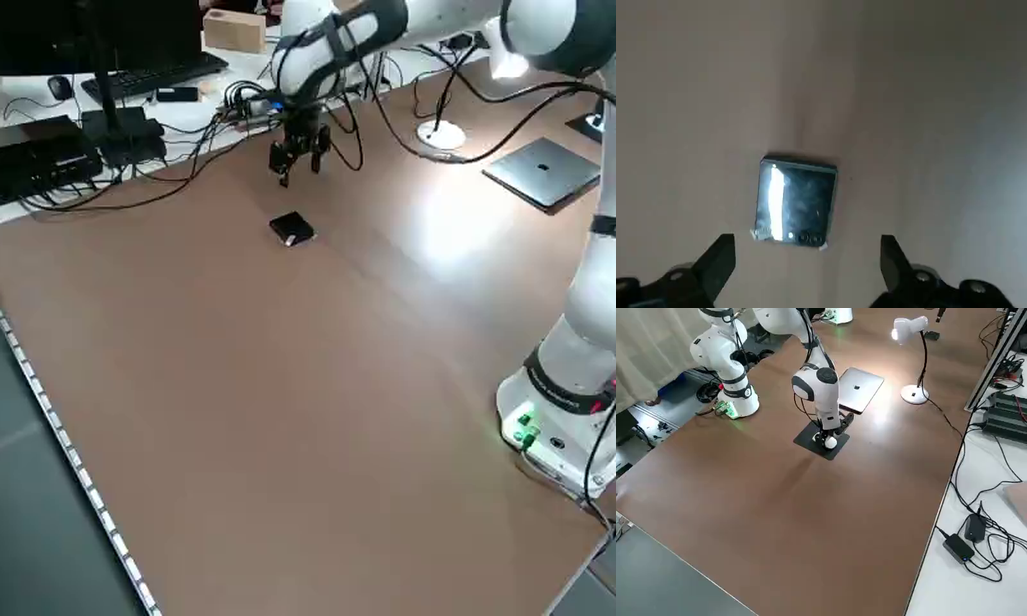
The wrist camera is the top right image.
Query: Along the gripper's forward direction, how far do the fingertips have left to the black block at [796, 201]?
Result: 86 millimetres
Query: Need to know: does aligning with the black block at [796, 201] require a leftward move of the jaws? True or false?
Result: true
